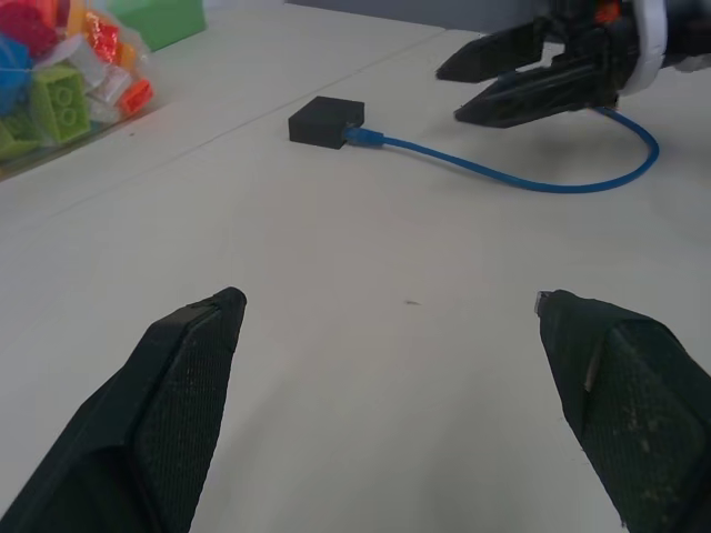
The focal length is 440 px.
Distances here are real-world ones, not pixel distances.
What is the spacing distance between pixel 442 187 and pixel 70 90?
0.290 m

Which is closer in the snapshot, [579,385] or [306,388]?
[579,385]

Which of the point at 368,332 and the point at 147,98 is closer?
the point at 368,332

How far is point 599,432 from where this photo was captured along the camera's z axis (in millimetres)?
75

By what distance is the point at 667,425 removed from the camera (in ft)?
0.198

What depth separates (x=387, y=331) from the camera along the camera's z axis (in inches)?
7.83

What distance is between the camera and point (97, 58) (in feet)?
1.149

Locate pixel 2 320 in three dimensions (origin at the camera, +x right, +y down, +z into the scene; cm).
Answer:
(-17.2, 2.5, 21.1)

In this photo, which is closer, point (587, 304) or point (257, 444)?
point (587, 304)

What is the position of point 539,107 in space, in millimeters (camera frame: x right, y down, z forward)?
(104, -92, 246)

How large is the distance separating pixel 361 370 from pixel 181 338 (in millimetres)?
118

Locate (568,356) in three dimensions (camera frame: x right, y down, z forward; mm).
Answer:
(42, 18, 86)

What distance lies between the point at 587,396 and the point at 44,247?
0.941ft

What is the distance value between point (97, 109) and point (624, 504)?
1.385 ft

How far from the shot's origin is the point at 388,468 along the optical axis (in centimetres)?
14.6

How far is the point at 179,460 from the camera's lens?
67 mm

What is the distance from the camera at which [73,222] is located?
27.3cm

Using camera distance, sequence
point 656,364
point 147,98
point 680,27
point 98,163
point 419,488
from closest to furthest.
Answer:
point 656,364
point 419,488
point 680,27
point 98,163
point 147,98

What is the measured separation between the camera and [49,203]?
0.290 m

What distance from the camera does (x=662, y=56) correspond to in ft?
0.745

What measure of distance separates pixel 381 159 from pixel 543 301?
0.237 meters

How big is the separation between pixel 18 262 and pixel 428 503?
251mm

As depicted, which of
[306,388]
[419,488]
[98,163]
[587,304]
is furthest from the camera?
[98,163]
